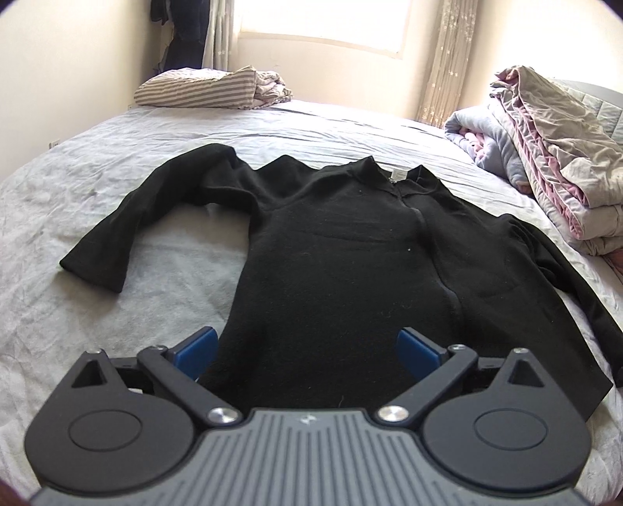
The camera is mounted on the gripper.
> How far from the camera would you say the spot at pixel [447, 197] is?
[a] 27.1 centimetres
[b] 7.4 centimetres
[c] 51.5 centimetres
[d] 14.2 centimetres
[c]
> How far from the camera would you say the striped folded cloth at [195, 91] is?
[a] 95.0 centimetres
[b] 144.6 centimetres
[a]
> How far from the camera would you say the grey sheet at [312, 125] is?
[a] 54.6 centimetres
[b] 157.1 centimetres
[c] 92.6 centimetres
[c]
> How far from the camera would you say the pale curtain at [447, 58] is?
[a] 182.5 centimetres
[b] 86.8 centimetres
[a]
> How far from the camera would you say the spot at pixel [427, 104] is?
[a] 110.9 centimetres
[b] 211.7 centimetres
[b]
